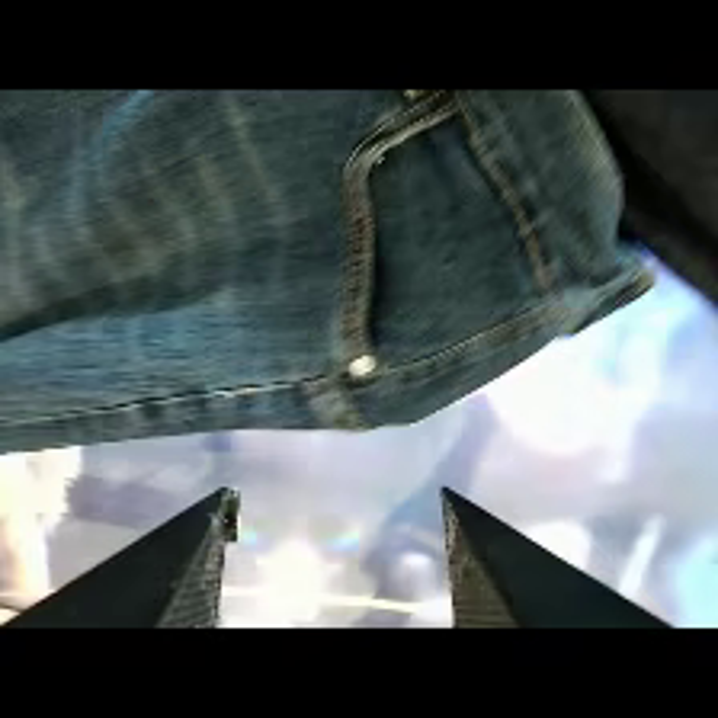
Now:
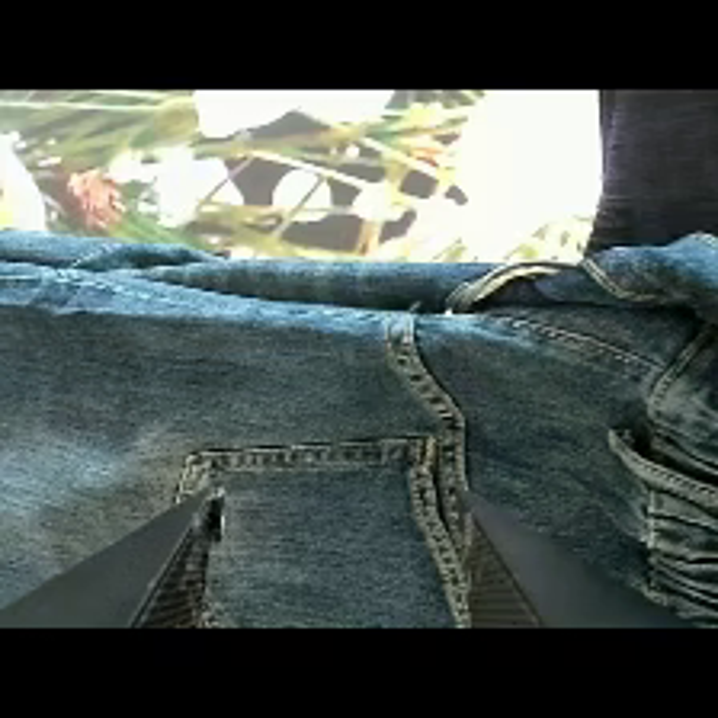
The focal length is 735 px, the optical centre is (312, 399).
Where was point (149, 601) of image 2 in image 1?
on the gripper
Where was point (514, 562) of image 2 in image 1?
on the gripper
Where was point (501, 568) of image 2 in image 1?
on the gripper
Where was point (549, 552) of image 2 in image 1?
on the gripper
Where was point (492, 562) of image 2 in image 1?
on the gripper
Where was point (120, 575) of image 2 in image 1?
on the gripper
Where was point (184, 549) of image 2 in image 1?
on the gripper
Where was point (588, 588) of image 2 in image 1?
on the gripper
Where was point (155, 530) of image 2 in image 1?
on the gripper
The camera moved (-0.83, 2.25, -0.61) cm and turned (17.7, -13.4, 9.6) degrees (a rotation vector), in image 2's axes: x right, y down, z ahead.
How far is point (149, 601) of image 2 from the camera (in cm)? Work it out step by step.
Same point in image 1: it moves with the camera, so can't triangulate
Depth ≈ 11.8 cm
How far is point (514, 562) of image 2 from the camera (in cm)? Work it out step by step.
Same point in image 1: it moves with the camera, so can't triangulate
Depth ≈ 12.8 cm
